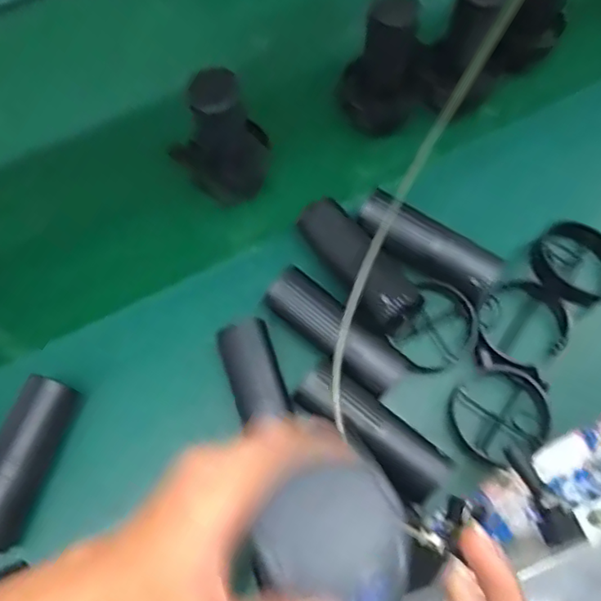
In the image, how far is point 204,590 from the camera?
0.222 meters

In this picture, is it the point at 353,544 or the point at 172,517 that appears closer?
the point at 353,544

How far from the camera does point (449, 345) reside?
24.27 inches

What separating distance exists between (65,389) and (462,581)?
0.467 m

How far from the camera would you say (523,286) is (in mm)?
654

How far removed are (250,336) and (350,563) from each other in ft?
1.206

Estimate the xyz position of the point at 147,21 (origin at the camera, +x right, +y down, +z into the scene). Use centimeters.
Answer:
(-24.1, -43.8, 89.4)

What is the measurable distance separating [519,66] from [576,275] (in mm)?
310

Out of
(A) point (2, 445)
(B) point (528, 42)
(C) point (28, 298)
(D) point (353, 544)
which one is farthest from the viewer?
(B) point (528, 42)

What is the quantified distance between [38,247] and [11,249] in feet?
0.096

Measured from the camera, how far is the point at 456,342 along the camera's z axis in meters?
0.616

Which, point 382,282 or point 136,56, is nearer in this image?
point 382,282

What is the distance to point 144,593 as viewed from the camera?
0.773 feet

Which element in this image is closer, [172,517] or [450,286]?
[172,517]

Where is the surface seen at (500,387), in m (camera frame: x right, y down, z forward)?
(0.214, 0.093, 0.612)

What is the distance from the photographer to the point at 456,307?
0.618 m

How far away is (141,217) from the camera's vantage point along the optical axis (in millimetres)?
672

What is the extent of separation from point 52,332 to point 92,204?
0.150 metres

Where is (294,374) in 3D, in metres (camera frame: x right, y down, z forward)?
(-0.006, 0.075, 0.578)

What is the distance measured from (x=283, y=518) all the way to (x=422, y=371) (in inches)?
16.54

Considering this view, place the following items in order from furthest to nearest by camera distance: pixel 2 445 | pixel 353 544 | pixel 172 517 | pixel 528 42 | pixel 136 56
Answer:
pixel 136 56 → pixel 528 42 → pixel 2 445 → pixel 172 517 → pixel 353 544

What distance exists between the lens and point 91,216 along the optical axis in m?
0.638

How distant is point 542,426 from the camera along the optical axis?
0.592 meters
